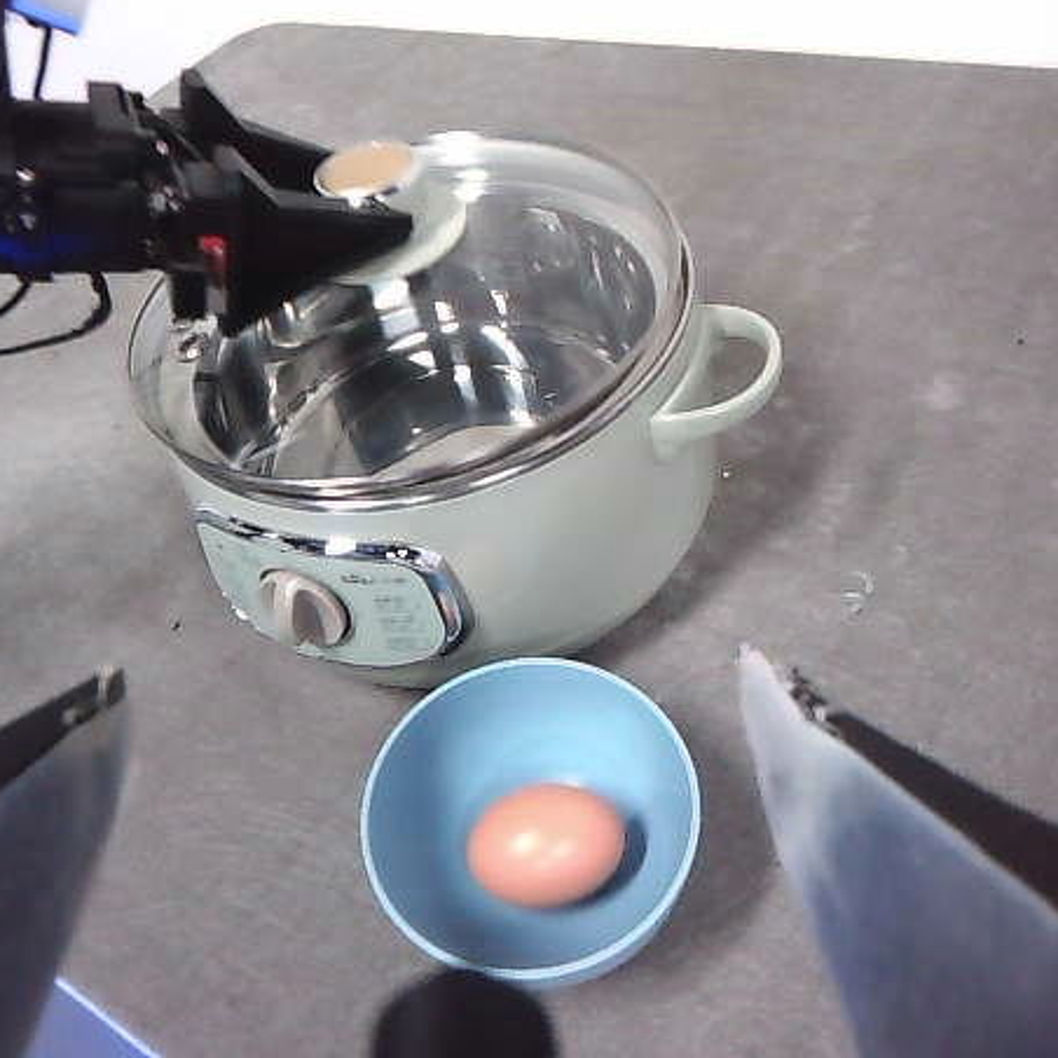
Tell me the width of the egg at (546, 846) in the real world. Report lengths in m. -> Around 0.058 metres across.
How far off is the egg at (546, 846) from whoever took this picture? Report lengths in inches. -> I'd say 14.9 inches.
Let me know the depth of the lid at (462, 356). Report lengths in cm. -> Its depth is about 53.3 centimetres.
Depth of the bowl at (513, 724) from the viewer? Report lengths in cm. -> Roughly 42.1 centimetres from the viewpoint.
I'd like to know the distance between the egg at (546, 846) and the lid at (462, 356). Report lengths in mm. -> Looks like 250 millimetres.
